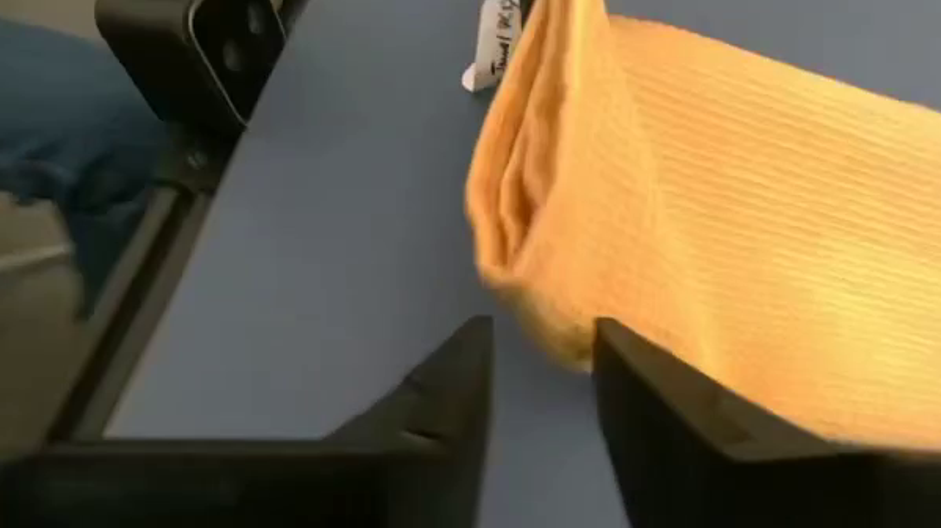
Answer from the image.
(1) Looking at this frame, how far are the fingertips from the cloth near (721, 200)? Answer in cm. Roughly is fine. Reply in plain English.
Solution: I estimate 9 centimeters.
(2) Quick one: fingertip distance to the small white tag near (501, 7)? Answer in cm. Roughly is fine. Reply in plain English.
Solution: 15 centimeters in a straight line.
